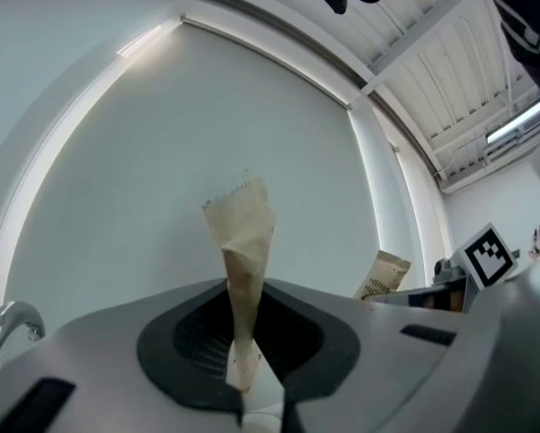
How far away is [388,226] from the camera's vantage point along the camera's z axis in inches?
43.18

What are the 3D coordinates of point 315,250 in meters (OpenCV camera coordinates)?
(0.186, 0.138, 0.714)

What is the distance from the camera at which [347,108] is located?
58.80 inches

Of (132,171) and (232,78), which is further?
(232,78)

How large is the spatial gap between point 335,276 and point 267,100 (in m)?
0.948

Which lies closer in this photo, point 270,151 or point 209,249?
point 209,249

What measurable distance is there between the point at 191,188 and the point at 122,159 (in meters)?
0.224

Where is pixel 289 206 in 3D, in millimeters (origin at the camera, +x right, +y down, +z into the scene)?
(76, -40, 692)

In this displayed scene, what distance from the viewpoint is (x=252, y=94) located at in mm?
783

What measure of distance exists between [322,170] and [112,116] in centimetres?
95.9

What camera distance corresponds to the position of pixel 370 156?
1294 millimetres

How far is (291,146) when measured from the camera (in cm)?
81.9

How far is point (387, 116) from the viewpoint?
169.5cm

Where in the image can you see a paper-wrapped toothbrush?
[245, 243]

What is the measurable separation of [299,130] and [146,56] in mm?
878

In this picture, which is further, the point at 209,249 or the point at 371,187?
the point at 371,187

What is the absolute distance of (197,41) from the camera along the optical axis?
2.260 feet

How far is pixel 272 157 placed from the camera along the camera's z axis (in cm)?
72.0
